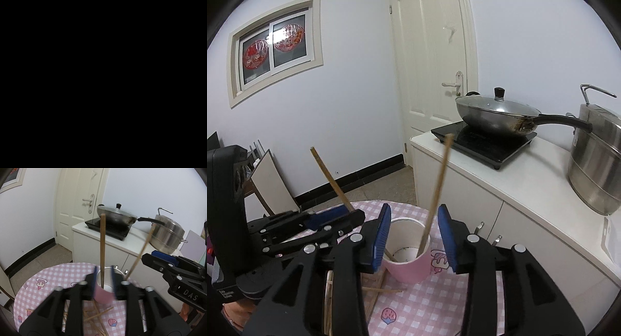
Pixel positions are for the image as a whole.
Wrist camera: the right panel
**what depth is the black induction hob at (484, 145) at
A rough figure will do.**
Around 0.43 m.

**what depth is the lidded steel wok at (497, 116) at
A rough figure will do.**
Around 0.38 m.

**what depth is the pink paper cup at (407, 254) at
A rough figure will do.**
Around 0.27 m.

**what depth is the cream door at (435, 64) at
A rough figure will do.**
Around 0.94 m.

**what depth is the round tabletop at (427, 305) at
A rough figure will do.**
Around 0.19 m.

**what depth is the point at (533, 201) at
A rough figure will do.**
Around 0.28 m.

